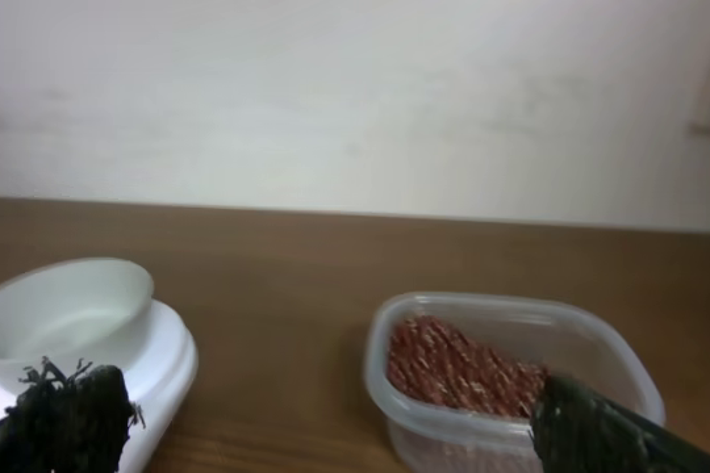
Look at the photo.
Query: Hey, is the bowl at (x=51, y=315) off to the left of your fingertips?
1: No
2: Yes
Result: 2
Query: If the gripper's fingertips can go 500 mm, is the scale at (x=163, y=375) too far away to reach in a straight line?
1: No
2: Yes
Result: 1
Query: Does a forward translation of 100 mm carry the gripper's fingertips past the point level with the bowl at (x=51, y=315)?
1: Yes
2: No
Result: 2
